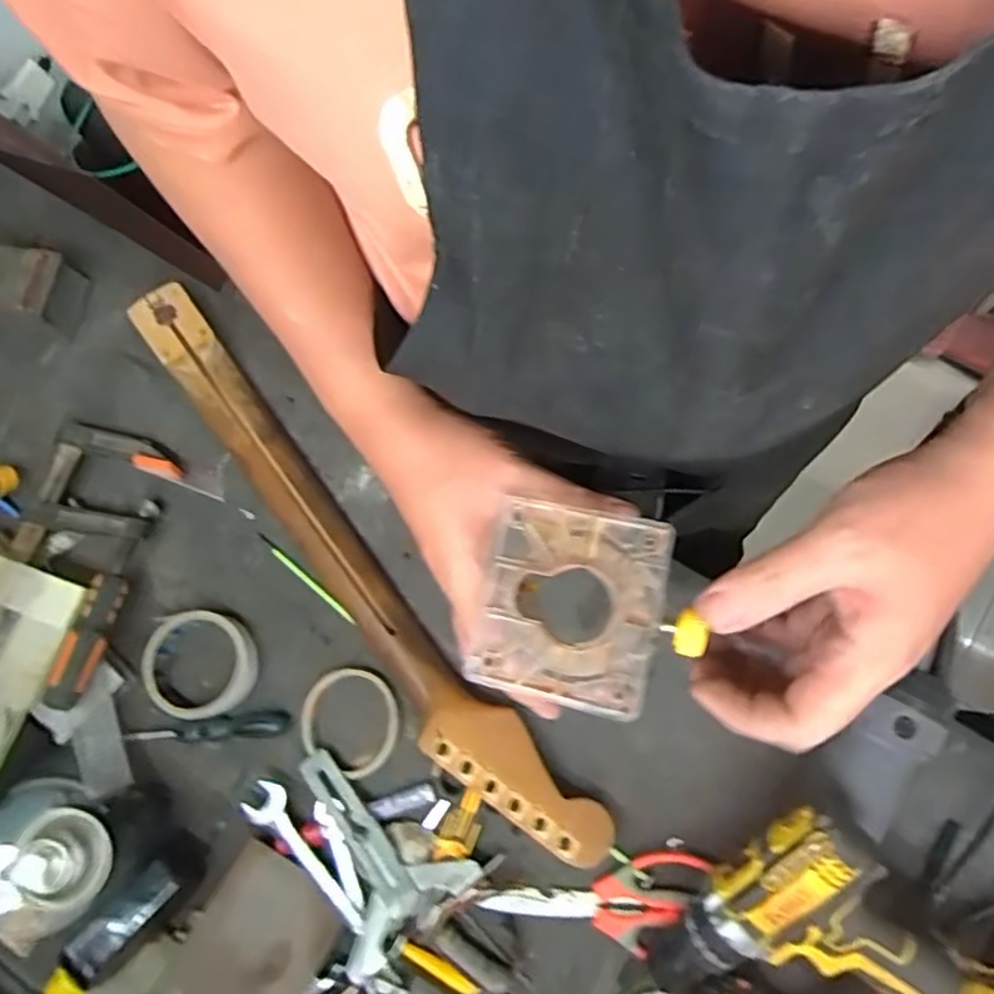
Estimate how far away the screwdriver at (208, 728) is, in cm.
59.7
